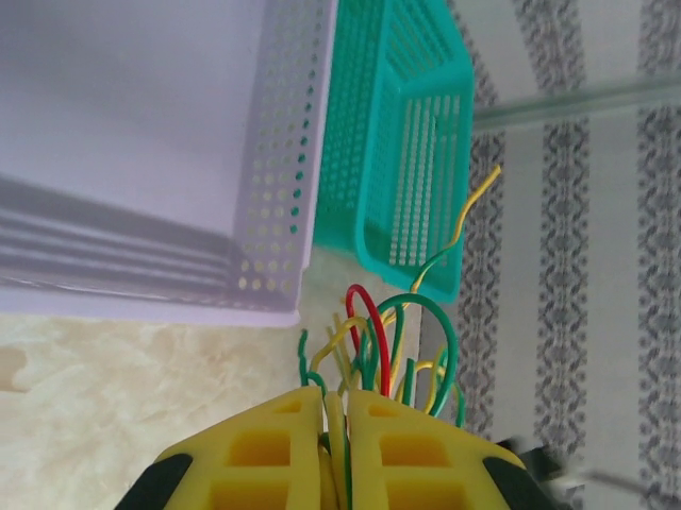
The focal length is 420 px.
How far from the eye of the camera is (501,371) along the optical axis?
0.696 meters

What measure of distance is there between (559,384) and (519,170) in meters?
0.365

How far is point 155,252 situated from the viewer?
30.3cm

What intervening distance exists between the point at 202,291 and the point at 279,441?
281mm

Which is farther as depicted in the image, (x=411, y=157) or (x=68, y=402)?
(x=411, y=157)

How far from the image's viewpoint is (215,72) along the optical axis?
345 mm

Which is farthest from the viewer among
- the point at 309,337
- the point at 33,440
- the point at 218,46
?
the point at 309,337

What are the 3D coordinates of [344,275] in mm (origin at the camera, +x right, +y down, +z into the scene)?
(13, 21, 512)

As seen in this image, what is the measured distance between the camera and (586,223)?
0.666 meters

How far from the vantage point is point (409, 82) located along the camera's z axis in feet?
2.001

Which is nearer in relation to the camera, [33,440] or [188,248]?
[33,440]

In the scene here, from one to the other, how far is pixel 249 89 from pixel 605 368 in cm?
62.4

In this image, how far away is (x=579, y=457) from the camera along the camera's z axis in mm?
614

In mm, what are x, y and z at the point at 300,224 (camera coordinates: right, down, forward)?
(-25, -26, 324)

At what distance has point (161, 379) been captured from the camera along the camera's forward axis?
30.8cm

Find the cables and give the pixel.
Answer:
(383, 340)

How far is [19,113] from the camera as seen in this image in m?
0.233
